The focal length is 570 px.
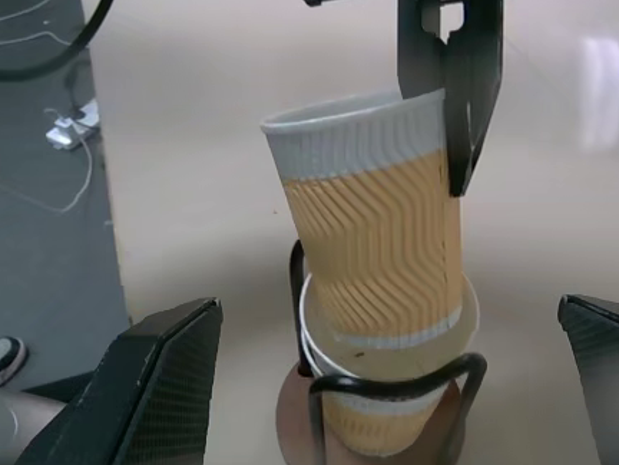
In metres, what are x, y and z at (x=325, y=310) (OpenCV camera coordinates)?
(0.007, 0.031, 0.221)

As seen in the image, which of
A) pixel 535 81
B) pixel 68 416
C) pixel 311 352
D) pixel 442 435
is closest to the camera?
pixel 68 416

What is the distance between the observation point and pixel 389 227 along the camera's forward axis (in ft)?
0.612

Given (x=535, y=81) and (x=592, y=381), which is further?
(x=535, y=81)

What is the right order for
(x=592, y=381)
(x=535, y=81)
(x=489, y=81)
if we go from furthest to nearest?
1. (x=535, y=81)
2. (x=489, y=81)
3. (x=592, y=381)

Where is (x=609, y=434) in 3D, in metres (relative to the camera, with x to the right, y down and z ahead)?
(0.045, 0.030, 0.082)

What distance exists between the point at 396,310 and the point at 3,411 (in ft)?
1.060

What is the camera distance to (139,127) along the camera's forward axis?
0.488 metres

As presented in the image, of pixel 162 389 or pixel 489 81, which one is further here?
pixel 489 81

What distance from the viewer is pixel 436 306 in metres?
0.208

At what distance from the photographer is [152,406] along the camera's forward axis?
0.227ft

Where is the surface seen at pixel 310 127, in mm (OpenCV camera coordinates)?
(1, -31, 172)

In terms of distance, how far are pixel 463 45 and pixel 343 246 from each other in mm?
74

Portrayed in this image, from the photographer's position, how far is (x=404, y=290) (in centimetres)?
20.1

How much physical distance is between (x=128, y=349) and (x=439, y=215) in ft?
0.446

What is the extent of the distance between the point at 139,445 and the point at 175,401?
0.039ft

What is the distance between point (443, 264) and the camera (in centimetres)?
20.3

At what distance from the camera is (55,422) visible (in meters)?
0.066

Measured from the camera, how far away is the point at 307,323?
0.748 feet

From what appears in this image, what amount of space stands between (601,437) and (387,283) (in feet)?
0.384

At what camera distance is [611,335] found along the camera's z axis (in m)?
0.083

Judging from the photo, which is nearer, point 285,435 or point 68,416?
point 68,416

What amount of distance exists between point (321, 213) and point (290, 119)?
0.032m
